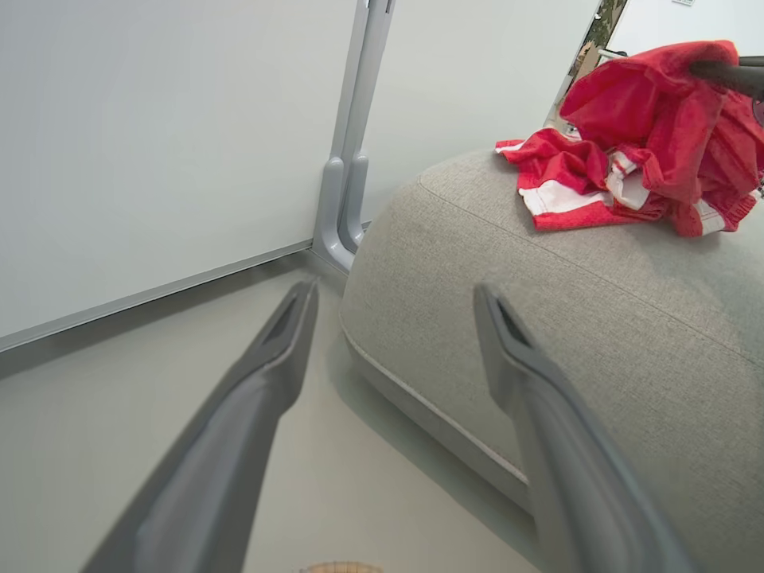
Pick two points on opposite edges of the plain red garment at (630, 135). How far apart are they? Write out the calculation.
Real span: about 15.2 cm
Opposite edges: (611, 60), (652, 218)
Span in the image = sqrt((652 - 611)^2 + (218 - 60)^2) = 163 px
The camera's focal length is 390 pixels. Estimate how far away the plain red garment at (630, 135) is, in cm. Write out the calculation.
Distance = focal length * real span / span in the image = 390 * 15.2 / 163 = 36.4 cm
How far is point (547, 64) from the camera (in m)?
1.116
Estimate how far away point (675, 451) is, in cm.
29.8
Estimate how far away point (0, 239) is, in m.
0.354
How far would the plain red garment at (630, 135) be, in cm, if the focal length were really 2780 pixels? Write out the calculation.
Distance = focal length * real span / span in the image = 2780 * 15.2 / 163 = 259.2 cm
